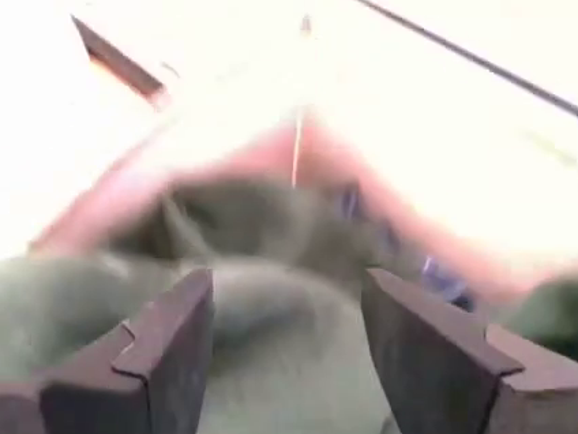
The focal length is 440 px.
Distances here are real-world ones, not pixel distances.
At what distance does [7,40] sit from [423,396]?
43.3 cm

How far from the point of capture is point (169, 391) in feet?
0.216

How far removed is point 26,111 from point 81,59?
78 millimetres

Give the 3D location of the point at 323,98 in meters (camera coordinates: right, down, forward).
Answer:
(0.033, -0.116, 0.437)

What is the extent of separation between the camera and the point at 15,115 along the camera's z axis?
1.347 ft

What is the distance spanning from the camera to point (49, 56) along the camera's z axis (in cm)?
40.5

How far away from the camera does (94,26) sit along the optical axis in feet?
1.411

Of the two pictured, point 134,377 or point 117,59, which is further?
point 117,59

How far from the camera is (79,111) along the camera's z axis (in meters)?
0.422

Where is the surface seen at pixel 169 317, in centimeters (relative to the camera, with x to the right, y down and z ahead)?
(-2.1, 1.7, 7.4)

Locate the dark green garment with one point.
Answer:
[263,343]

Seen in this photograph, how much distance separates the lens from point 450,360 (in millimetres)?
70

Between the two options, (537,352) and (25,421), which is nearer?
(25,421)

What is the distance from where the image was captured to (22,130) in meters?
0.408

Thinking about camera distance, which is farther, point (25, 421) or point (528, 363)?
point (528, 363)

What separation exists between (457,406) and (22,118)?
0.472m

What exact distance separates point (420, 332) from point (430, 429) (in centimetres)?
1.6

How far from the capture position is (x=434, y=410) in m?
0.075
